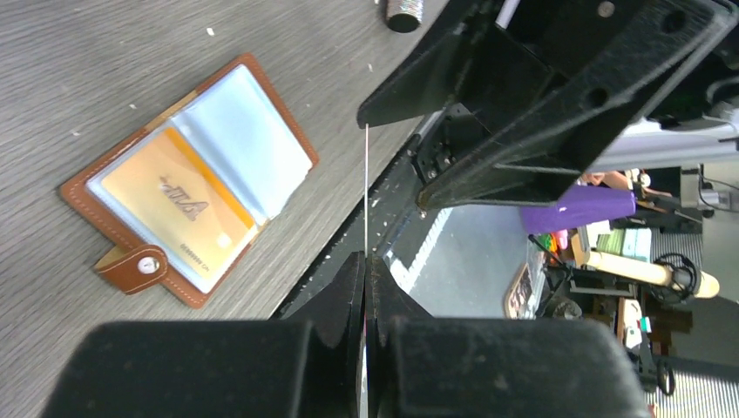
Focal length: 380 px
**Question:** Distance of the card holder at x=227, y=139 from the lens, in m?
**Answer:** The card holder at x=227, y=139 sits about 0.258 m away.

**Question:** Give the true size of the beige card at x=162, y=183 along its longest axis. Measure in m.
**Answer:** It comes to about 0.088 m.

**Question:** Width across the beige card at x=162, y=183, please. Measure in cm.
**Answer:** 5.2 cm wide.

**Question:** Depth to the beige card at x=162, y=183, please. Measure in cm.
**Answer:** 22.3 cm, roughly.

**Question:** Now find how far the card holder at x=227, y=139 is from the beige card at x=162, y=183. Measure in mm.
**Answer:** My estimate is 54 mm.

